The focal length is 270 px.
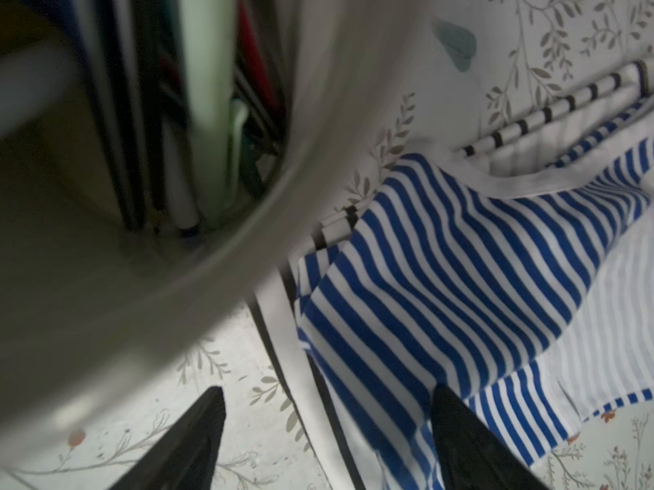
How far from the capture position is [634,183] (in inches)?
6.47

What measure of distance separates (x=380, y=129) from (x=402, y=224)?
0.047 m

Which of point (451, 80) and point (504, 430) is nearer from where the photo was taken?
point (451, 80)

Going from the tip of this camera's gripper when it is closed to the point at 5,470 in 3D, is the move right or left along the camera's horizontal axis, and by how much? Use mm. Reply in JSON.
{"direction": "left", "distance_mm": 136}

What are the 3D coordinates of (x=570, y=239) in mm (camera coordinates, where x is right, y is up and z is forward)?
(117, 3, 133)

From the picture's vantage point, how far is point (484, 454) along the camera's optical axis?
0.215 feet

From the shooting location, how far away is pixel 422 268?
0.423ft

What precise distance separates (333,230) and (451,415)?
3.21 inches

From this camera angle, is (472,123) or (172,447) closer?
(172,447)

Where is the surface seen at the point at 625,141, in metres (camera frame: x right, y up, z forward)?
(0.171, 0.056, 0.157)

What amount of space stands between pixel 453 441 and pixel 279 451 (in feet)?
0.348

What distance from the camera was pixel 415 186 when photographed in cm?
13.0

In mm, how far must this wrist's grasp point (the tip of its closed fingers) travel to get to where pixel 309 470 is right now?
93

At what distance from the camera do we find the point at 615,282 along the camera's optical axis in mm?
173

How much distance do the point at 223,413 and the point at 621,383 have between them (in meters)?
0.259

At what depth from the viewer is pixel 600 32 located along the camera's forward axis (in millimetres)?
165

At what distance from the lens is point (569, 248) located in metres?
0.132

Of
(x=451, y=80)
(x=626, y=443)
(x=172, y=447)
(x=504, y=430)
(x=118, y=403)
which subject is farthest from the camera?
(x=626, y=443)

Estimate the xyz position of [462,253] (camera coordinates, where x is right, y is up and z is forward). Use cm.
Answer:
(6.5, -0.4, 13.3)

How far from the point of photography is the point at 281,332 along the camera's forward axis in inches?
5.41

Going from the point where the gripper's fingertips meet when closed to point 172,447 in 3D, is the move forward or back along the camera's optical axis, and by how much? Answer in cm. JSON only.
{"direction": "back", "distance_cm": 2.8}

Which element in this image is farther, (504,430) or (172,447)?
(504,430)

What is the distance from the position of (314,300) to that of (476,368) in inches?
2.87

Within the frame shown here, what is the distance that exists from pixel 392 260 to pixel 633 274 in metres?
0.172

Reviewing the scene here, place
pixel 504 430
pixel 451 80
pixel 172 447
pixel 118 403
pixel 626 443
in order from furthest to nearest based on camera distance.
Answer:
1. pixel 626 443
2. pixel 504 430
3. pixel 451 80
4. pixel 118 403
5. pixel 172 447

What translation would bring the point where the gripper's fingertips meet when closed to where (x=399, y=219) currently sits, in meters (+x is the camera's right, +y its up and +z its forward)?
(0.034, 0.062, 0.031)

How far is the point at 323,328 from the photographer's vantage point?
0.119m
